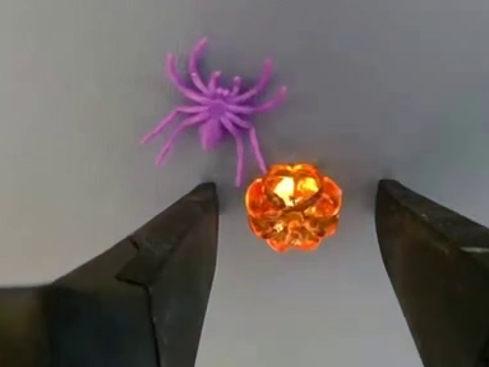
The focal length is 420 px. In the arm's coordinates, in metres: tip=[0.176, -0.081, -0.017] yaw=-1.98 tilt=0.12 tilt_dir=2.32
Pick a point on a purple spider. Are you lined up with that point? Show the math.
Purple spider: at (215, 110)
Where the gripper would land: (293, 207)
Error right in the picture ≈ -0.019 m
Error up in the picture ≈ 0.031 m
Picture right, in the arm's axes = (cos(yaw), sin(yaw)) = (cos(-1.98), sin(-1.98)) = (-0.398, -0.917)
Picture up, in the arm's axes = (-sin(yaw), cos(yaw)) = (0.917, -0.398)
Move = error right * picture right + error up * picture up = -0.019 * (-0.398, -0.917) + 0.031 * (0.917, -0.398) = (0.036, 0.005) m
Target = tip + move = (0.176, -0.081) + (0.036, 0.005) = (0.212, -0.076) m
Length of the move = sqrt(0.036^2 + 0.005^2) = 0.036 m
Lined up (within 0.02 m)? 0.036 >= 0.02, so no
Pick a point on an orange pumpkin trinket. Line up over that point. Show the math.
Orange pumpkin trinket: at (293, 206)
Where the gripper would land: (293, 207)
Error right in the picture ≈ -0.001 m
Error up in the picture ≈ 0.008 m
Picture right, in the arm's axes = (cos(yaw), sin(yaw)) = (cos(-1.98), sin(-1.98)) = (-0.398, -0.917)
Picture up, in the arm's axes = (-sin(yaw), cos(yaw)) = (0.917, -0.398)
Move = error right * picture right + error up * picture up = -0.001 * (-0.398, -0.917) + 0.008 * (0.917, -0.398) = (0.008, -0.002) m
Target = tip + move = (0.176, -0.081) + (0.008, -0.002) = (0.184, -0.083) m
Length of the move = sqrt(0.008^2 + (-0.002)^2) = 0.008 m
Lined up already (within 0.02 m)? 0.008 < 0.02, so yes
